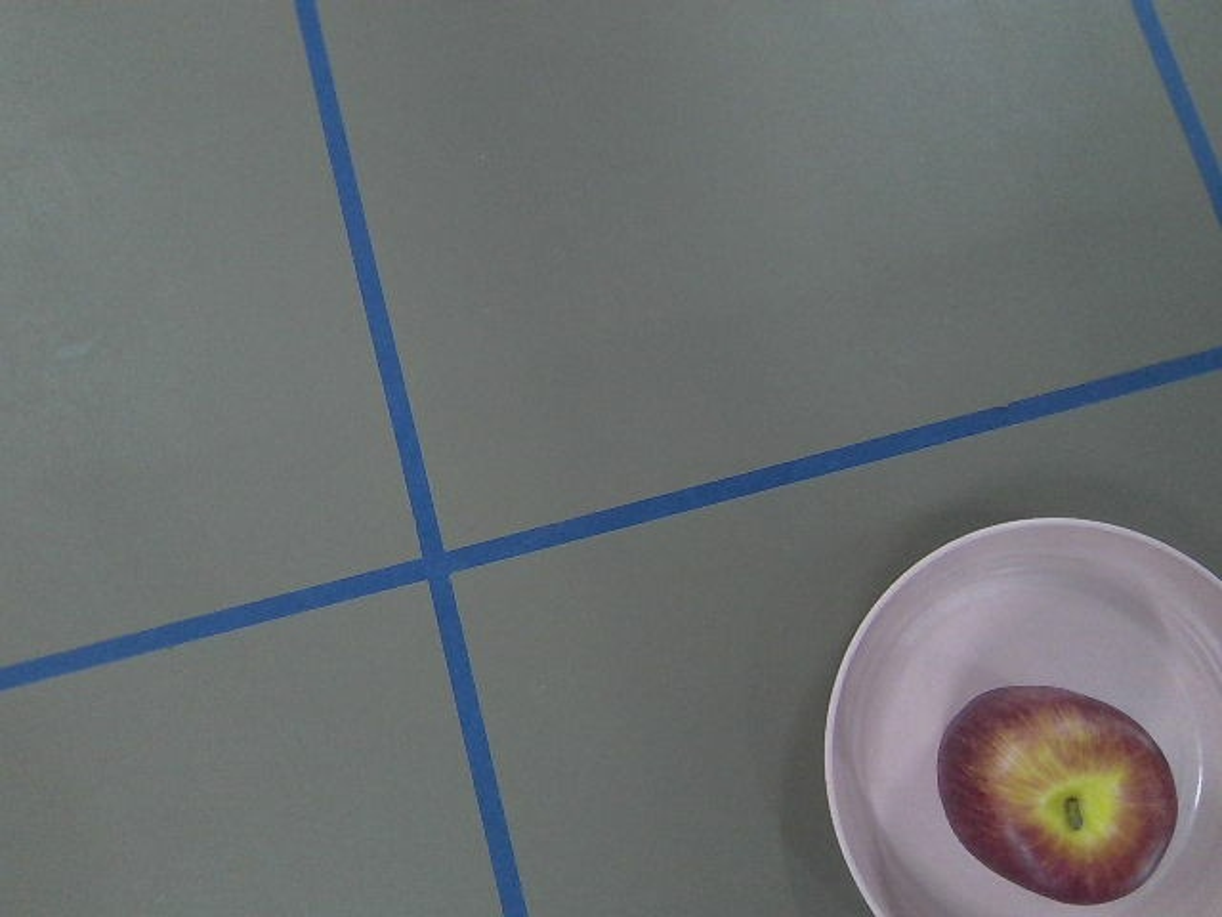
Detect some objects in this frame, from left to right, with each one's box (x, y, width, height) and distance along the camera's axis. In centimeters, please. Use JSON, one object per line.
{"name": "pink bowl", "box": [825, 520, 397, 397], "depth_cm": 38.9}
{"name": "red apple", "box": [938, 686, 240, 218], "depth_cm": 32.7}

